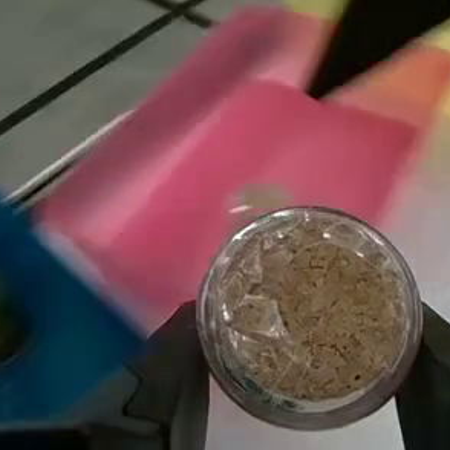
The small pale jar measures 4 centimetres across.
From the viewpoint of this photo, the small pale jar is 8 centimetres away.
